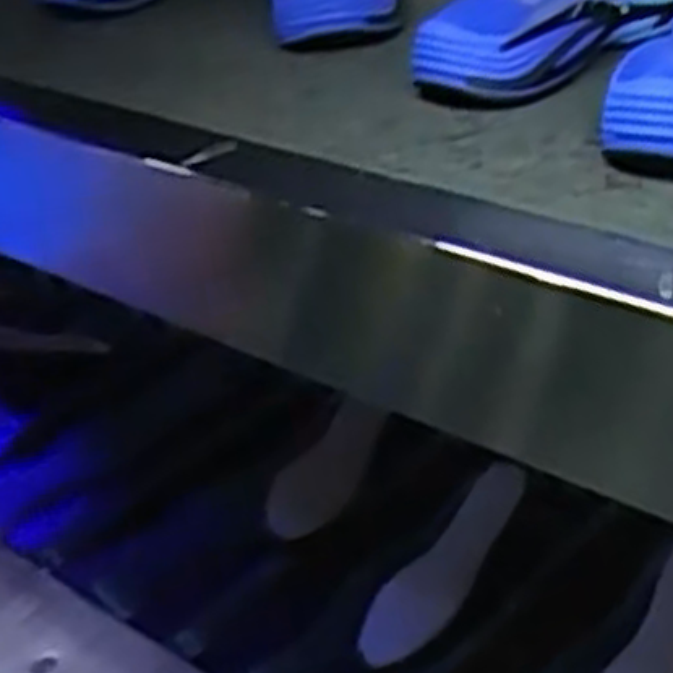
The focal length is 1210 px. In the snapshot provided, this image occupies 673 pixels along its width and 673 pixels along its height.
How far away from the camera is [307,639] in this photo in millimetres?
952

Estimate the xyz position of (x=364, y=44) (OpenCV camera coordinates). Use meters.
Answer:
(0.017, -0.170, 0.722)

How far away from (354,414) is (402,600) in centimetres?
21.6

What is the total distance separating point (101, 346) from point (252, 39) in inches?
26.32

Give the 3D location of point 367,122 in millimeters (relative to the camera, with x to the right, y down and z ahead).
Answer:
(16, -107, 618)

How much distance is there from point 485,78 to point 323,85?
122mm

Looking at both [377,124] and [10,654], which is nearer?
[377,124]

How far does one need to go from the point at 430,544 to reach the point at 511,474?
0.089m

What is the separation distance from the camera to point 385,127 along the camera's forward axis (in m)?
0.608

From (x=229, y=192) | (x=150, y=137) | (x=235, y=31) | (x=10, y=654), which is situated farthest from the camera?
(x=10, y=654)

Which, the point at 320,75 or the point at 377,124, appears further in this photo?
the point at 320,75

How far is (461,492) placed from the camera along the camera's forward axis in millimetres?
1017

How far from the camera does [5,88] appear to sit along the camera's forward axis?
72.0 cm

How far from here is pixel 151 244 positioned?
0.632 m

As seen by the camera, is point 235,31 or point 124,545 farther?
point 124,545

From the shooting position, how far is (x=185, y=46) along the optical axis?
79.0 centimetres

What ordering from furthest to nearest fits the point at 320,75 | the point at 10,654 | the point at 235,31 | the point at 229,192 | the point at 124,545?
1. the point at 124,545
2. the point at 10,654
3. the point at 235,31
4. the point at 320,75
5. the point at 229,192

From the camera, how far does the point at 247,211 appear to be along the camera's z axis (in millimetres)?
565

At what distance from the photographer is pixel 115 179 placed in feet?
2.082

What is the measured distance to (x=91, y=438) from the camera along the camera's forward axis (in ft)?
4.284

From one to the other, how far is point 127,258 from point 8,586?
1.500 ft

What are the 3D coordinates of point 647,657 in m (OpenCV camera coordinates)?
(0.221, 0.229, 0.834)

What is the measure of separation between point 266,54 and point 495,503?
43.2 centimetres
